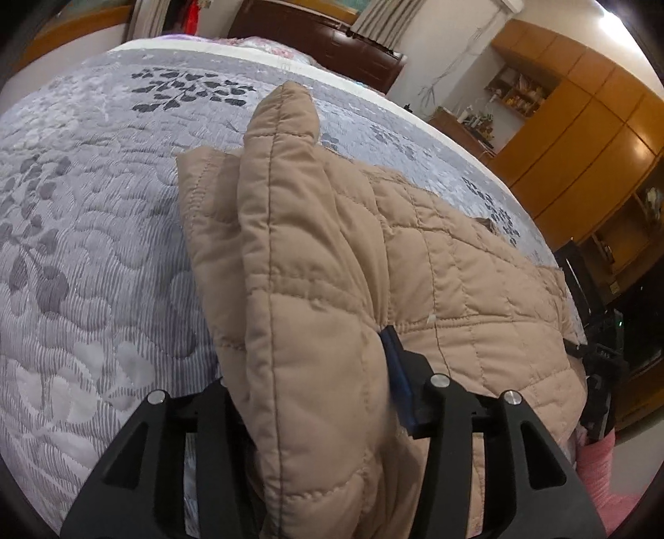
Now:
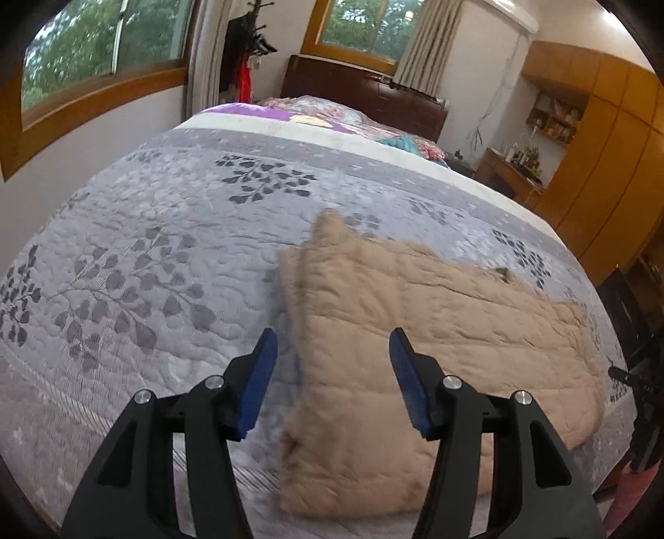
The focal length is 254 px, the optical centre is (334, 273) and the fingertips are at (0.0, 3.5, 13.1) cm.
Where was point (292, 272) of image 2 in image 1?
[204, 188]
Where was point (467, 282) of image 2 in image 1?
[469, 227]
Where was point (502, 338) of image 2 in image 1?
[517, 307]
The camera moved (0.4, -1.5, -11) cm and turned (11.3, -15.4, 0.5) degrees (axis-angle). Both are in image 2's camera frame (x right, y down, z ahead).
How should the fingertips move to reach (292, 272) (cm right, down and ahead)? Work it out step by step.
Match in image 1: (204, 188)
Lens distortion: too large to triangulate
Depth ~ 21.4 cm
Right of the camera = (x - centre x) * depth / focal length = (292 - 334) * 21.4 / 254 = -3.5 cm
Down from the camera = (y - centre y) * depth / focal length = (272 - 273) * 21.4 / 254 = -0.1 cm
From the fingertips = (right, down, depth) - fingertips = (-3.5, -0.1, 21.4) - (0.0, 3.5, 13.1) = (-3.5, -3.6, 8.3) cm
If I closed now, would that point be between the fingertips? no
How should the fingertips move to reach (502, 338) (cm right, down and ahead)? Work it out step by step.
Match in image 1: (517, 307)
Lens distortion: noticeable, but triangulation still works here
Corrected for the turn = (517, 307) rotated by (-11.3, 15.4, -0.5) degrees = (667, 377)
Shift in x = 667 - 502 = 165 px
Pixels from centre = 667 - 334 = 333 px
Depth = (focal length * move right - pixels from centre * move ahead) / shift = (254 * 0.4 - 333 * (-11)) / 165 = (101.6 - (-3663)) / 165 = 3764.6 / 165 = 22.8 cm
Right of the camera ~ 18.5 cm
Down from the camera ~ 7.2 cm
From the fingertips = (right, down, depth) - fingertips = (18.5, 7.2, 22.8) - (0.0, 3.5, 13.1) = (18.5, 3.7, 9.7) cm
If I closed now, would that point be between the fingertips? no
